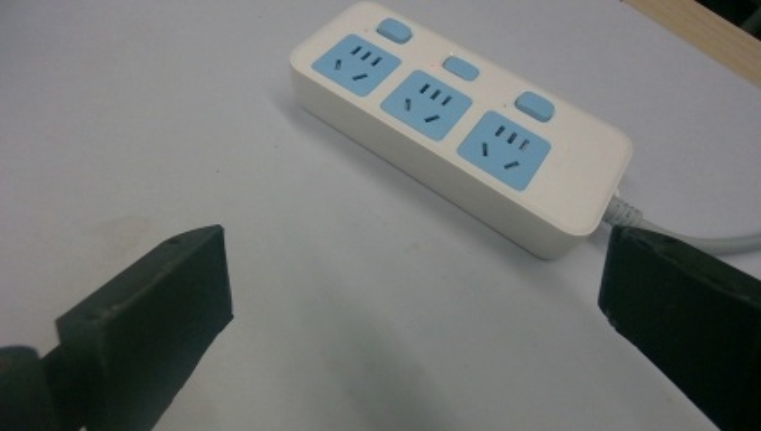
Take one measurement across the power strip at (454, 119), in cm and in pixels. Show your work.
Physical size ≈ 16.3 cm
Opposite edges: (314, 35), (603, 208)
Size in the image = √((603 - 314)² + (208 - 35)²) = 337 px
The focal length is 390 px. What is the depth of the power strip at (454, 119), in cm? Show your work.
Depth = focal length · physical size / size in the image = 390 · 16.3 / 337 = 18.9 cm
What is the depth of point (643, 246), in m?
0.080
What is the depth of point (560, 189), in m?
0.169
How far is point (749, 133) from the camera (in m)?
0.232
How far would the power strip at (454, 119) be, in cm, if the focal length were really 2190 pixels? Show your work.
Depth = focal length · physical size / size in the image = 2190 · 16.3 / 337 = 105.9 cm
